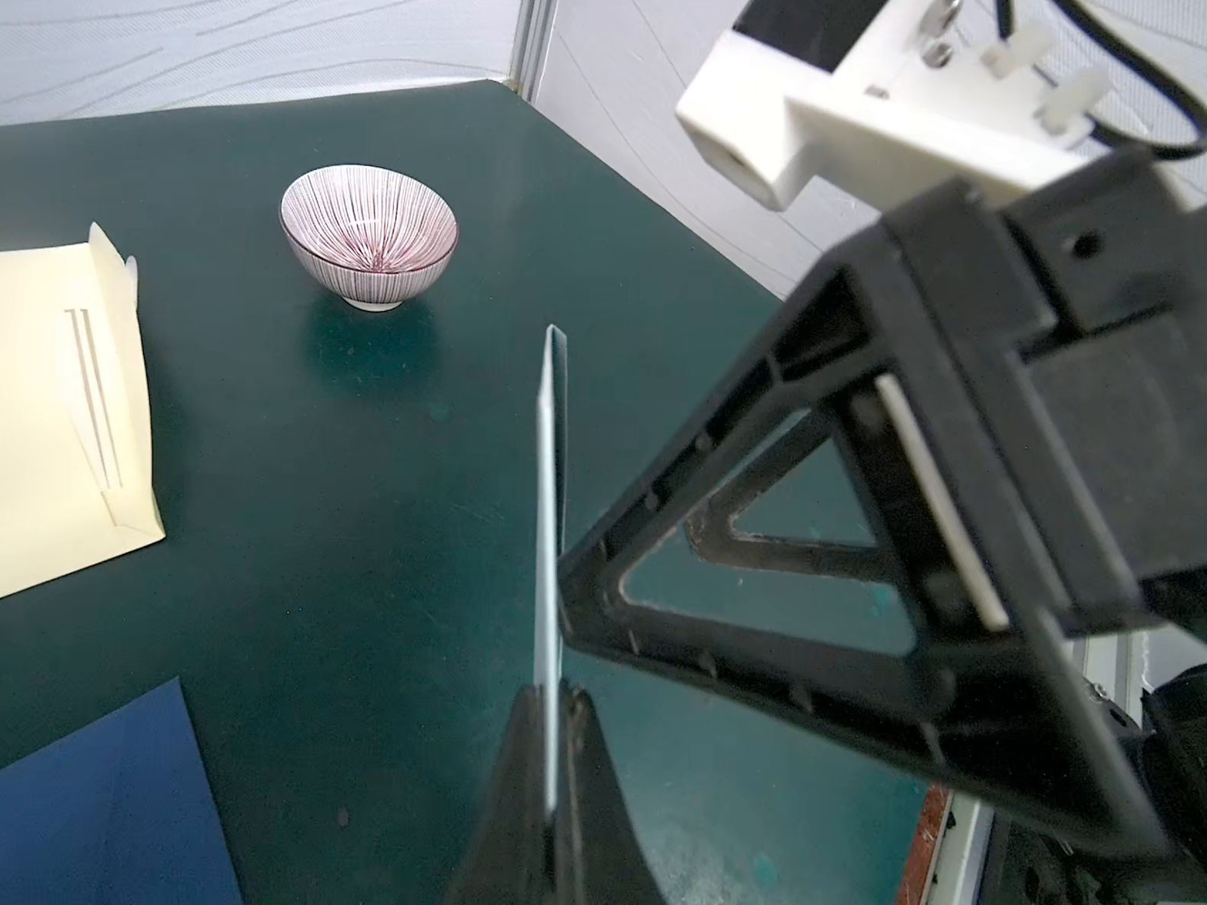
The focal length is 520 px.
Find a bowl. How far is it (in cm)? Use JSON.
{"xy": [371, 221], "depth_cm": 38.3}
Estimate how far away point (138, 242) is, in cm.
35.1
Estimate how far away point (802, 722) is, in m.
0.07
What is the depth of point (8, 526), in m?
0.23
